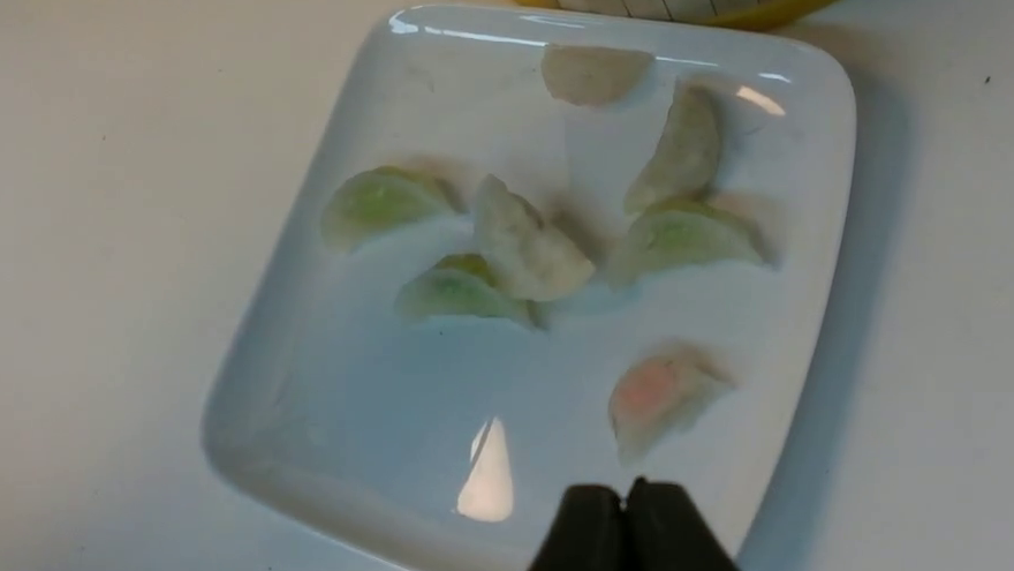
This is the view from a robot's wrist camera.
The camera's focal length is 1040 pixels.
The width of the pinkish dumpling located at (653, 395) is 0.029 m.
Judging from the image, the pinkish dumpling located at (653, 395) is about 0.044 m long.
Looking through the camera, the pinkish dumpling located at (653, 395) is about 0.386 m away.
